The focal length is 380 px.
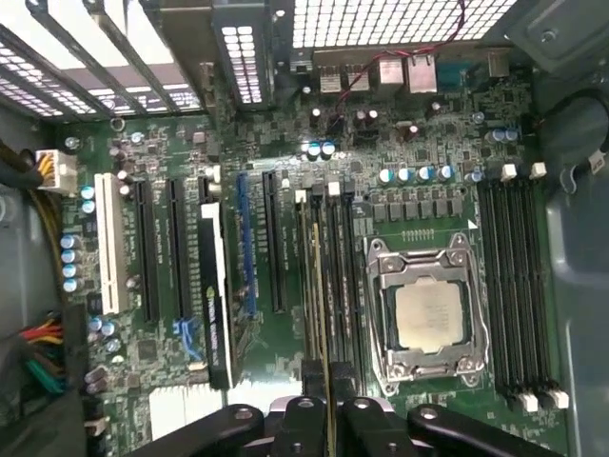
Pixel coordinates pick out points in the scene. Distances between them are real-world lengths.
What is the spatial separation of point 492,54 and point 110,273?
0.271 meters

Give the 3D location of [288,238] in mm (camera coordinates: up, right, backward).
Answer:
(-3, -10, -247)

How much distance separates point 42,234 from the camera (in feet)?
0.756

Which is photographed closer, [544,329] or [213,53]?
[213,53]

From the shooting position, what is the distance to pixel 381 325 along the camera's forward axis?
0.245 meters

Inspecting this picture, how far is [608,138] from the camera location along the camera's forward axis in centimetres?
20.5

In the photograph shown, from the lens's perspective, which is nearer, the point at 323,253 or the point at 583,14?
the point at 583,14

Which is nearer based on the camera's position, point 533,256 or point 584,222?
point 584,222

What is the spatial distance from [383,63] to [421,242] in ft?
0.378

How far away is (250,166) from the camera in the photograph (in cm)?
24.8

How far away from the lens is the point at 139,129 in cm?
24.5

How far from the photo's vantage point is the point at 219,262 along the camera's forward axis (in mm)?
176

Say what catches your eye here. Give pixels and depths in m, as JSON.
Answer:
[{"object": "processor socket", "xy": [428, 319], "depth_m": 0.243}]

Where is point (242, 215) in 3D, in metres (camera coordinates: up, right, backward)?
(0.011, -0.038, -0.232)

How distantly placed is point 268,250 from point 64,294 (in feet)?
0.425

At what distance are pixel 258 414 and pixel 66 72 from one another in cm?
18.1

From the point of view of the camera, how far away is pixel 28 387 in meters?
0.197

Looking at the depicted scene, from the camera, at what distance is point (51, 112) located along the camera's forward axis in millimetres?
224
